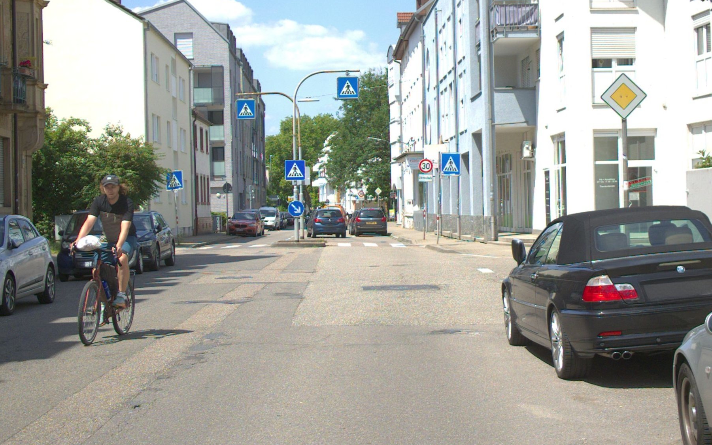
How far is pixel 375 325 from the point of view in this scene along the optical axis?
1652 centimetres

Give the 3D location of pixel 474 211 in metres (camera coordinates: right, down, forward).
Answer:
(4.70, -0.45, 53.72)

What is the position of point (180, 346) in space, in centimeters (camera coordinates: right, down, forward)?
(-182, 128, 1402)

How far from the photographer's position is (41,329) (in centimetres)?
1694

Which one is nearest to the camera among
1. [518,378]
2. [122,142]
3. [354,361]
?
[518,378]

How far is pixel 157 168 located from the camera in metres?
54.8

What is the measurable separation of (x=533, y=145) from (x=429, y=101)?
25847 millimetres

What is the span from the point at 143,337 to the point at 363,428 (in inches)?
259

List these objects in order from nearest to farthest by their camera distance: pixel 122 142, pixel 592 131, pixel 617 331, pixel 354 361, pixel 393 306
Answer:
pixel 617 331 < pixel 354 361 < pixel 393 306 < pixel 592 131 < pixel 122 142

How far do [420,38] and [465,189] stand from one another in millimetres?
24211

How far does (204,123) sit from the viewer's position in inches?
3031

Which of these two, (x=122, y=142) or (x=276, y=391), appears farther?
(x=122, y=142)

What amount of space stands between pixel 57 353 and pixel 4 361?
0.65 meters

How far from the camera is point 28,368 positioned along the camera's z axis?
12.7 meters

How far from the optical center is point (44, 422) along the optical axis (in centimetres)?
913

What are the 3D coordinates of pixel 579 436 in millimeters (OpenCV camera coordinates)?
(1445, 1374, 8767)

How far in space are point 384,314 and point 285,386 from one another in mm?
6943

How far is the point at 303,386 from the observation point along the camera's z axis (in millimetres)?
11066

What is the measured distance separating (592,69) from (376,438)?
32245 mm

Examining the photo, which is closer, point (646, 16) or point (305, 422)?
point (305, 422)

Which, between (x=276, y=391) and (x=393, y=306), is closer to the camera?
(x=276, y=391)

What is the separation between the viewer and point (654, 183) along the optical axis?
3994 centimetres

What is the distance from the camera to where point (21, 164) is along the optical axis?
35785 millimetres
